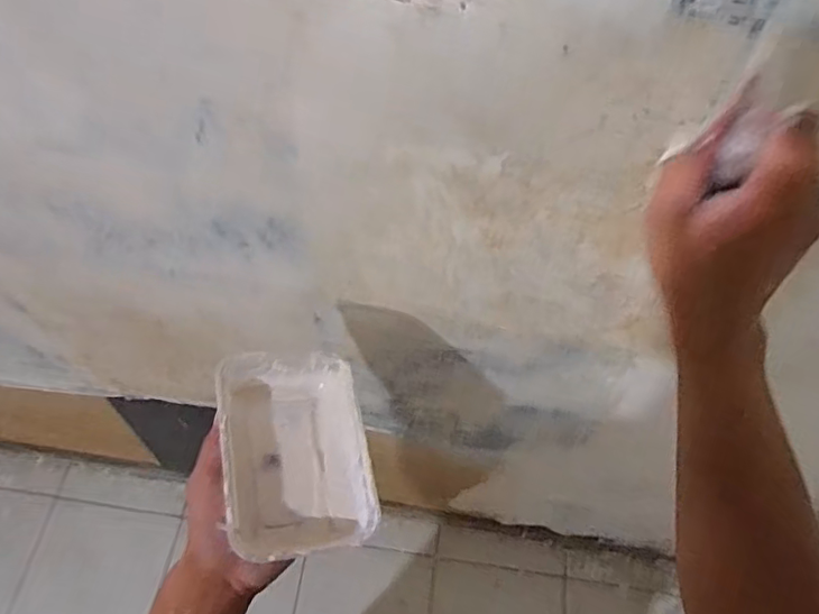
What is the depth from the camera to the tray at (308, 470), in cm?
52.3
